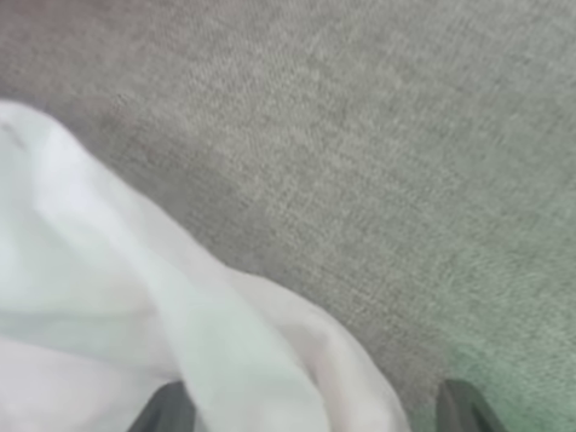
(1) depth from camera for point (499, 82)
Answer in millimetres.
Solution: 123
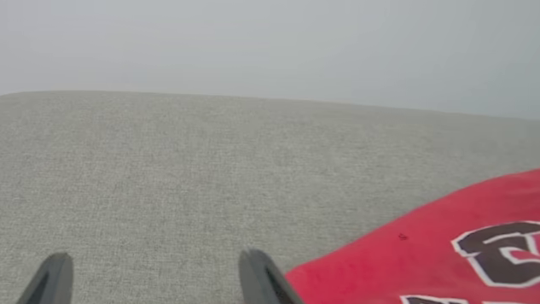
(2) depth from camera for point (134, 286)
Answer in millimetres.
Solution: 218
